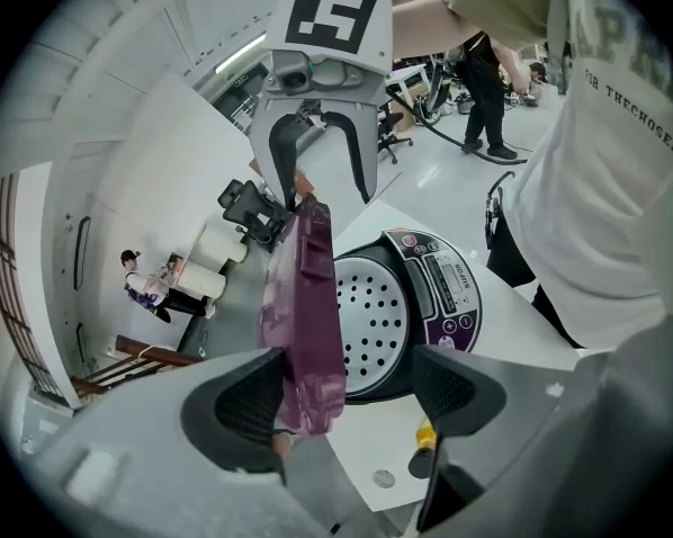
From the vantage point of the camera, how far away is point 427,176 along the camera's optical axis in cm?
148.2

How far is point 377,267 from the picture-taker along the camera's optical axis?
0.274 meters

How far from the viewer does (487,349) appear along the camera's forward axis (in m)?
0.259

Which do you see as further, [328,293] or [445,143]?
[445,143]

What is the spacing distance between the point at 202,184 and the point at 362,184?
2.802 meters

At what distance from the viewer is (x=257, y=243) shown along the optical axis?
96.25 inches

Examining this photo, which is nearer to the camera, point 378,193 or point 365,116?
point 365,116

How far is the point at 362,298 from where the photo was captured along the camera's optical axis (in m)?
0.314

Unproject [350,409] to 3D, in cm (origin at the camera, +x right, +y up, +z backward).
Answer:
(3.2, -35.5, -35.8)

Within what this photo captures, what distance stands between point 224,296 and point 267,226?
4.388ft

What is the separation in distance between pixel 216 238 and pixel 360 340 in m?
2.628

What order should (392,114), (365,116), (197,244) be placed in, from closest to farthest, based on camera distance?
(365,116) < (392,114) < (197,244)

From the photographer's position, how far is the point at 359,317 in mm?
302

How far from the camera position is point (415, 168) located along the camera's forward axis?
159.5 centimetres

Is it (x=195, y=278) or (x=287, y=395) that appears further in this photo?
(x=195, y=278)

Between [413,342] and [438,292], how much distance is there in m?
0.072

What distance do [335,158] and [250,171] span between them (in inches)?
58.18

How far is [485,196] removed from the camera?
1096 millimetres

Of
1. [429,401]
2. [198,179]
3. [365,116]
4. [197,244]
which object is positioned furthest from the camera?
[197,244]

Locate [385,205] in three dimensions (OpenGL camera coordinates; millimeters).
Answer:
(179, 235, -585)

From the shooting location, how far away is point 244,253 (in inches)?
97.87

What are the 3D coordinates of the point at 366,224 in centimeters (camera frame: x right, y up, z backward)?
(10.8, 16.3, -59.9)

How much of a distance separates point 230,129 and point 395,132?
7.712ft
